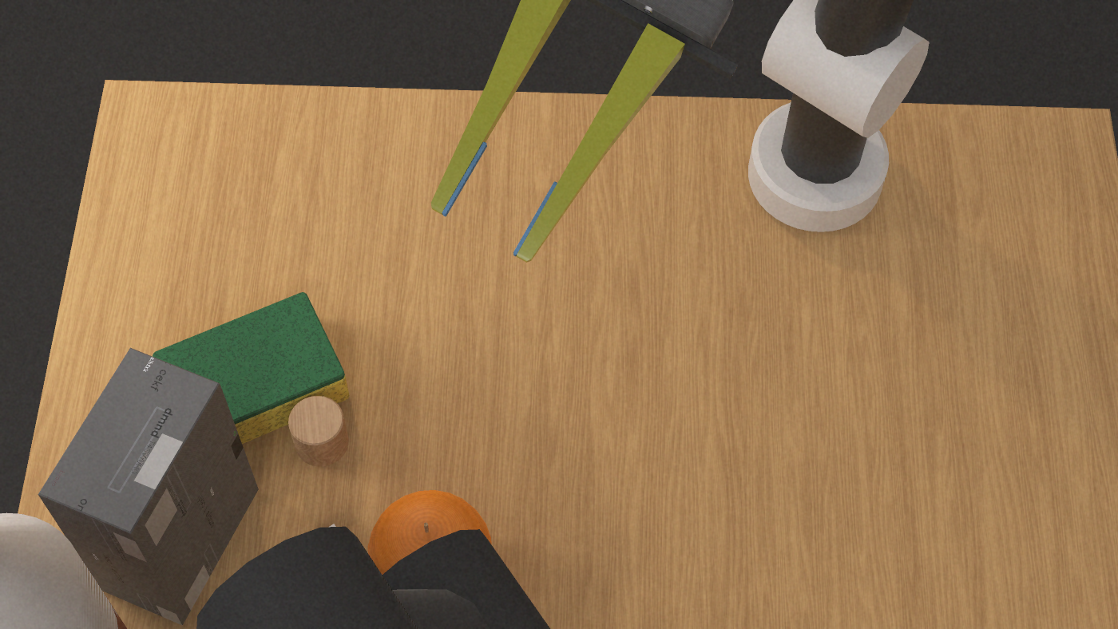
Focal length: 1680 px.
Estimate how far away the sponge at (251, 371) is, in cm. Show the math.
Actual size ≈ 7.8 cm
Opposite edges: (230, 321), (276, 428)
Size in the image = sqrt((276 - 230)^2 + (428 - 321)^2) = 116 px
Distance from the camera = focal length * actual size / size in the image = 1680 * 7.8 / 116 = 113.0 cm
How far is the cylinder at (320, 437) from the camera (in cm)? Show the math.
Actual size ≈ 4.7 cm
Opposite edges: (309, 398), (329, 465)
Size in the image = sqrt((329 - 309)^2 + (465 - 398)^2) = 70 px
Distance from the camera = focal length * actual size / size in the image = 1680 * 4.7 / 70 = 112.8 cm
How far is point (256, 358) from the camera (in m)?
1.113
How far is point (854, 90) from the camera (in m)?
1.073
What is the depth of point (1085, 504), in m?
1.107
